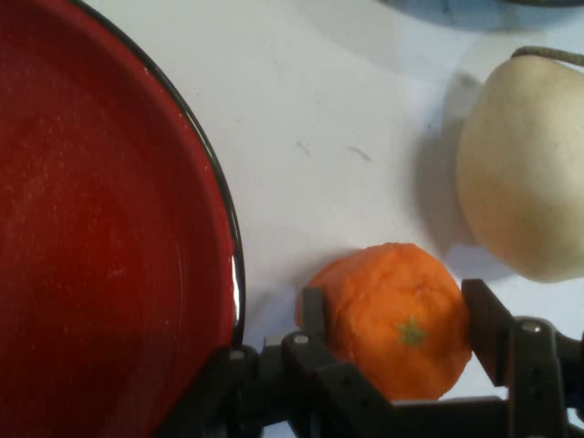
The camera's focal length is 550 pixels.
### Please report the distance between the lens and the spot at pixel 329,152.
24.2 cm

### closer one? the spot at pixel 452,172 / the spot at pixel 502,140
The spot at pixel 502,140

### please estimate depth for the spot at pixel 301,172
23.8 cm

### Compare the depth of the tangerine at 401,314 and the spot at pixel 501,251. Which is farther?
The spot at pixel 501,251

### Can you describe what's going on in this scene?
A black gripper has its jaws around an orange citrus fruit on a white surface. A shiny red dish with a dark rim fills the left side, and a pale pear-like fruit with a stem sits on the right. Part of another dark-edged object peeks in at the top.

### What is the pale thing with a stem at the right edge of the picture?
It looks like a pear.

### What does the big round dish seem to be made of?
Enamel-coated metal, by the look of it.

